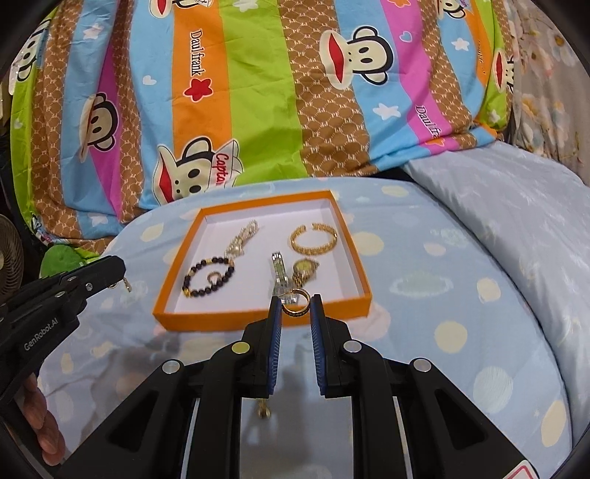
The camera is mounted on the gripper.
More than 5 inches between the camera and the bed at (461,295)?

Yes

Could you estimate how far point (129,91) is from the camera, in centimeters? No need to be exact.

38

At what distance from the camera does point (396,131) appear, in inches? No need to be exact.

17

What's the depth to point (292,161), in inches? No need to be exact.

17

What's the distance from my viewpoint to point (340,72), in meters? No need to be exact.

0.42

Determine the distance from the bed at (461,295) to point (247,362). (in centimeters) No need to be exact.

23

